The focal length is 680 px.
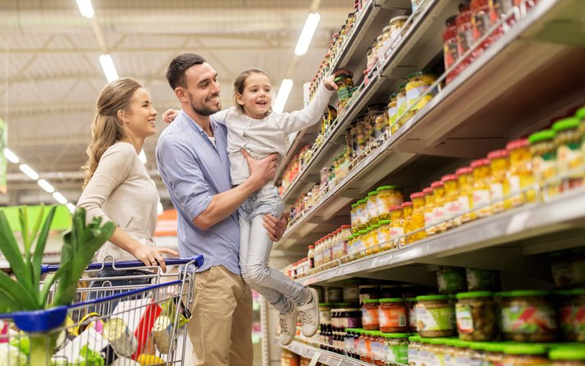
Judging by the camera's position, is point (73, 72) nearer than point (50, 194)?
Yes

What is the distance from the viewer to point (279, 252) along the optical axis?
6724mm

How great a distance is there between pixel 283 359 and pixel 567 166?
451 centimetres

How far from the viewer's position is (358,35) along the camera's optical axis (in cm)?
308

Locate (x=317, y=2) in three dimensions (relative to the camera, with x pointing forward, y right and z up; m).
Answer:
(9.98, 0.36, 2.64)

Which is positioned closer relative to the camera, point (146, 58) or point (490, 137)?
point (490, 137)

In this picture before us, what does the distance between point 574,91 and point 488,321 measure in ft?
2.40

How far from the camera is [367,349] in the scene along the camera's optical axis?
2.82 meters

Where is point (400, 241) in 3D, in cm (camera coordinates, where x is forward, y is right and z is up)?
(231, 36, -19)

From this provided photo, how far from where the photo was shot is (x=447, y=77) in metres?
1.94

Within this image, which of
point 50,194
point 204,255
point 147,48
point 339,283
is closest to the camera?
point 204,255

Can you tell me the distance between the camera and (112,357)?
1.81 metres

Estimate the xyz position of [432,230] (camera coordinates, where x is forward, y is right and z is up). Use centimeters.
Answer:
(201, 40, -14)

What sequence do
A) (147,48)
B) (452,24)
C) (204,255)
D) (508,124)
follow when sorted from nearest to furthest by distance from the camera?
(452,24) < (508,124) < (204,255) < (147,48)

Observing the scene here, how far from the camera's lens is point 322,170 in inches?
156

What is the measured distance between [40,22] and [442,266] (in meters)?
9.16

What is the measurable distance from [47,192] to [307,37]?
51.3 feet

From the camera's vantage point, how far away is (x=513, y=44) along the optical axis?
149 centimetres

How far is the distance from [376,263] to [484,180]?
793 millimetres

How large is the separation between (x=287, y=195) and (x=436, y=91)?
10.7 ft

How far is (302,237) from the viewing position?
5669 mm

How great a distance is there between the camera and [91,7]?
8146mm

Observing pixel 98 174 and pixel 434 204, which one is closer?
pixel 434 204
